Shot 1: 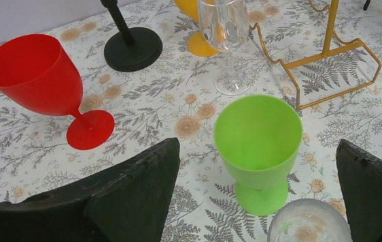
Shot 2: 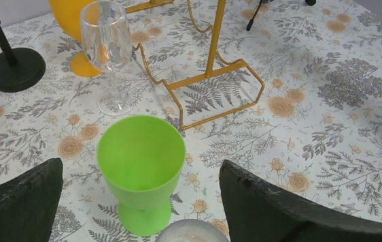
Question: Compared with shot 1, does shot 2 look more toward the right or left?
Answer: Right.

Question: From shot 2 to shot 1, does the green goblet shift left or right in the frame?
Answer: Right.

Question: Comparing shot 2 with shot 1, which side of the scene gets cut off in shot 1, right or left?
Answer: Right.

